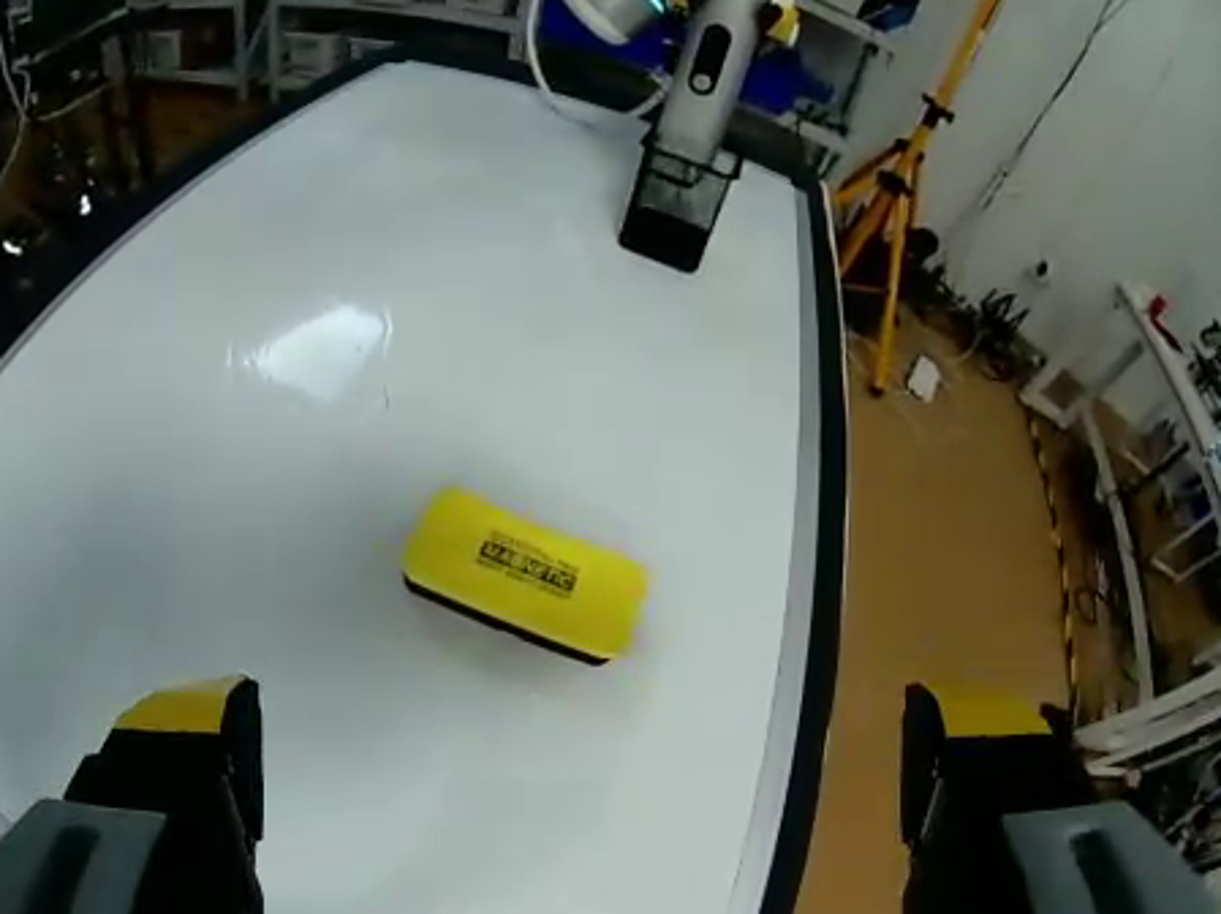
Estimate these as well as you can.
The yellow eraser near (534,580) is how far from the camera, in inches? I'd say 10.1 in.
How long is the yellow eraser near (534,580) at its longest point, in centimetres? Probably 10.9 cm.
